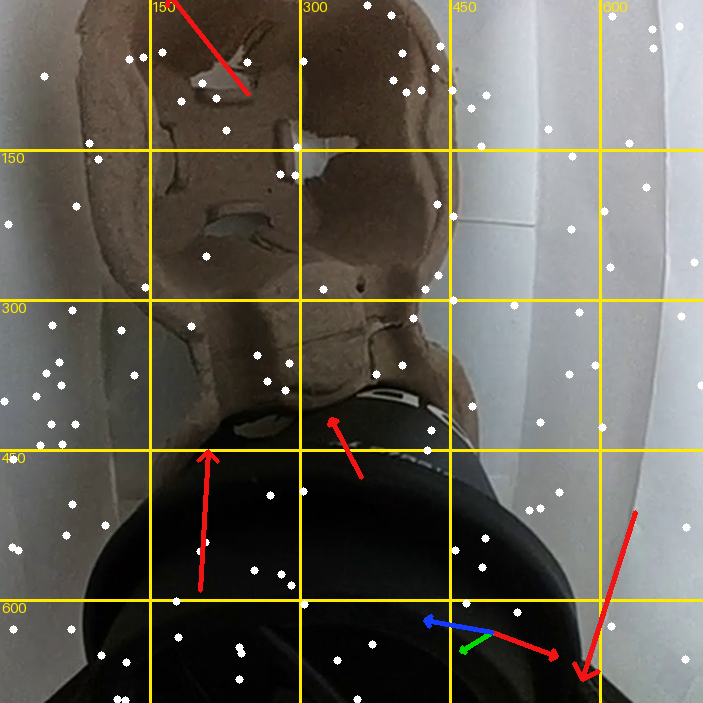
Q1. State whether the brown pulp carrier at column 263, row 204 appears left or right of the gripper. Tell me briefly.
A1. Should be left.

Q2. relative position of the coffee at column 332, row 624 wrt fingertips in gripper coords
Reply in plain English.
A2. 0.0 cm left, 3.5 cm up and 1.4 cm back from the fingertips.

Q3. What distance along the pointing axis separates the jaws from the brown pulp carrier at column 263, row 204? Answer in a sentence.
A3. I'd say 10.7 cm.

